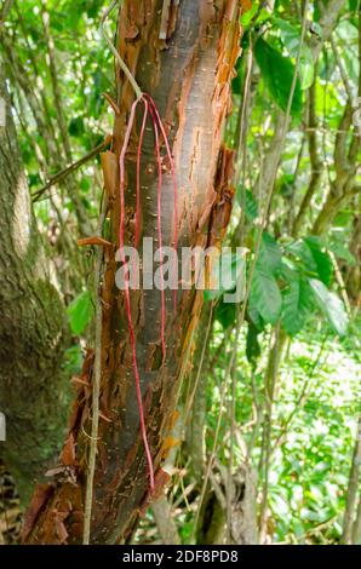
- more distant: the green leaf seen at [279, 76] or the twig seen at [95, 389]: The green leaf.
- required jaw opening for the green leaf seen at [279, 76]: 4.9 centimeters.
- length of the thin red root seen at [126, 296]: 43.4 centimeters.
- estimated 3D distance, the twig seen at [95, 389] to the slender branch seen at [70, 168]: 54.9 centimeters.
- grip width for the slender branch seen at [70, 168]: 1.2 centimeters.
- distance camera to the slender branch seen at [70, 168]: 141.8 centimeters.
